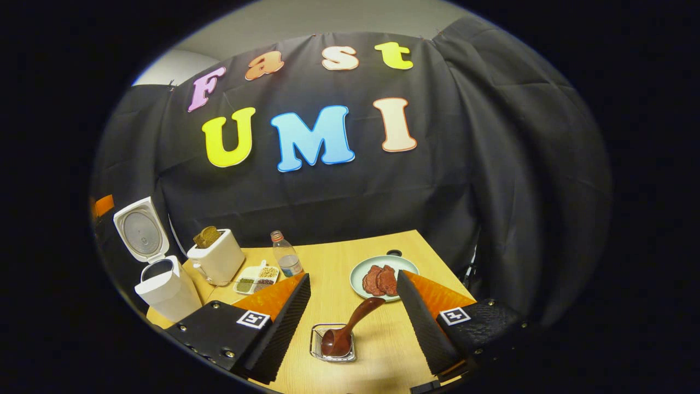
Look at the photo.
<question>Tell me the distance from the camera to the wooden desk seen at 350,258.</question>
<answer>60.1 cm</answer>
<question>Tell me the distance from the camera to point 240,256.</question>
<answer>58.6 cm</answer>
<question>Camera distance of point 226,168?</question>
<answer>69.1 cm</answer>
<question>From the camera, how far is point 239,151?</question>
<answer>68.1 cm</answer>
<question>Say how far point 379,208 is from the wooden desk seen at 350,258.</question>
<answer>29.9 cm</answer>
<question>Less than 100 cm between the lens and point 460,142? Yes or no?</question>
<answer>yes</answer>
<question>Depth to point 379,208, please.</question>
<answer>79.4 cm</answer>
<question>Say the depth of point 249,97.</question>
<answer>62.0 cm</answer>
